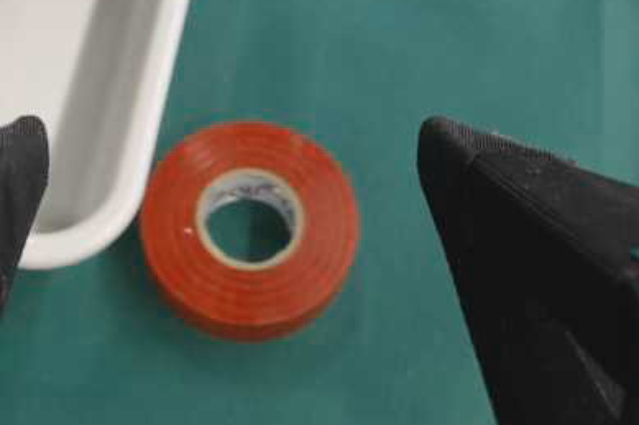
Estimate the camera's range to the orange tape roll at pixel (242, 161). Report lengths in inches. Approx. 14.3 in
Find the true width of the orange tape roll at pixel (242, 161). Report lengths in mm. Approx. 73 mm
